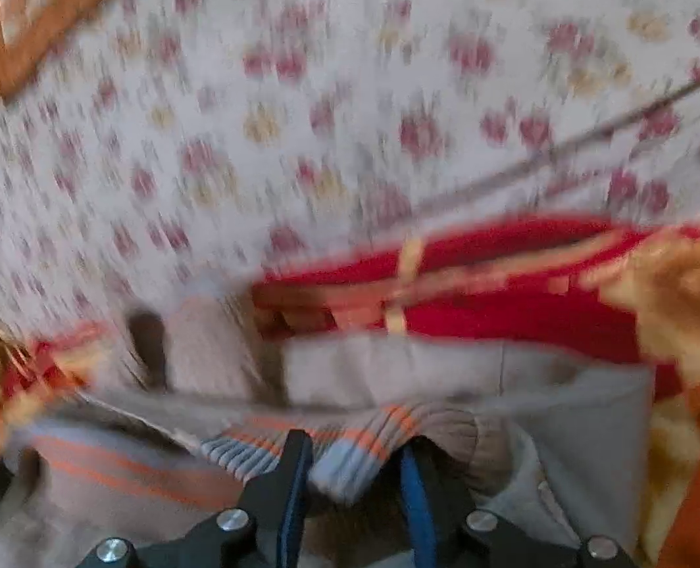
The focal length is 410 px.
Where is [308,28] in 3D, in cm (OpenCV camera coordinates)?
(-2.8, -17.7, 23.7)

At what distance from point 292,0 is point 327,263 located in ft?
0.657

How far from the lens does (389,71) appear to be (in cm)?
22.1

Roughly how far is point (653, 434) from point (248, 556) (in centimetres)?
13.4

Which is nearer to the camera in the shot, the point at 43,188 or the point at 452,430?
the point at 452,430

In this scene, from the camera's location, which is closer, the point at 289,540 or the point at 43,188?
the point at 289,540

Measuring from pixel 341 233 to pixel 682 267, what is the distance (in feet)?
0.653

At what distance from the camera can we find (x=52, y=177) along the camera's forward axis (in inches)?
13.53

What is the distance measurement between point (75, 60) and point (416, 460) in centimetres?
44.1

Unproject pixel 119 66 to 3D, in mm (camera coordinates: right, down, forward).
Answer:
(-204, -204, 283)

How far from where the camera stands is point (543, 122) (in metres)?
0.197

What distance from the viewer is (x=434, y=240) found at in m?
0.238

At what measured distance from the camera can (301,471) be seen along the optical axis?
3.72 inches

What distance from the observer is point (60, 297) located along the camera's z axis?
0.380 metres

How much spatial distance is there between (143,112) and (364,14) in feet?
0.631

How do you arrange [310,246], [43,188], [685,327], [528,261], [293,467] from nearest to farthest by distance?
[293,467] → [685,327] → [528,261] → [310,246] → [43,188]

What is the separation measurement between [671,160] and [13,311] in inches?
28.79

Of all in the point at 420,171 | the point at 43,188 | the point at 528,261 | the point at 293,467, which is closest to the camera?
the point at 293,467

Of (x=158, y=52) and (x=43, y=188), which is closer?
(x=158, y=52)

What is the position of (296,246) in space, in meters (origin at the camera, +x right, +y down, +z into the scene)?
(-0.036, -0.026, 0.273)

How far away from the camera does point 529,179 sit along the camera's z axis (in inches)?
8.30

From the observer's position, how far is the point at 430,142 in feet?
0.729

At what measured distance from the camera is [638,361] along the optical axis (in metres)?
0.132
